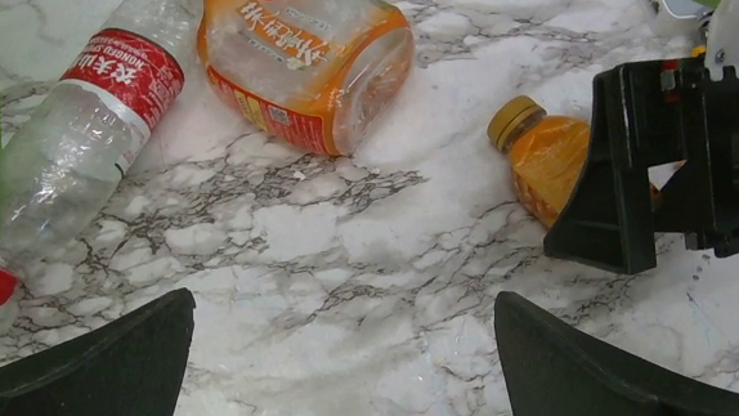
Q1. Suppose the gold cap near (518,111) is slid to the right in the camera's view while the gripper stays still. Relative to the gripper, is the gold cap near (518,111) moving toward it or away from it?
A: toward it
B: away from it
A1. B

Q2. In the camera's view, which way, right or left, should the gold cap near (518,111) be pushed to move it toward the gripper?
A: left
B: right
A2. A

